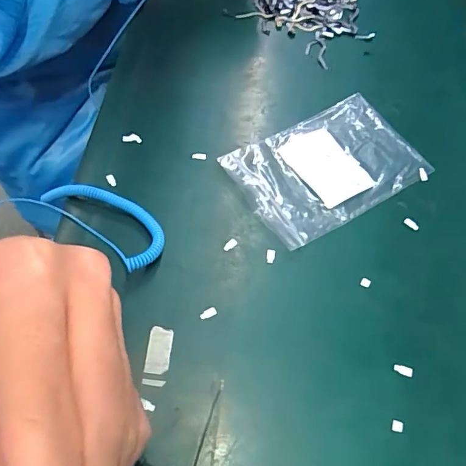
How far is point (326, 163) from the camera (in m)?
0.366
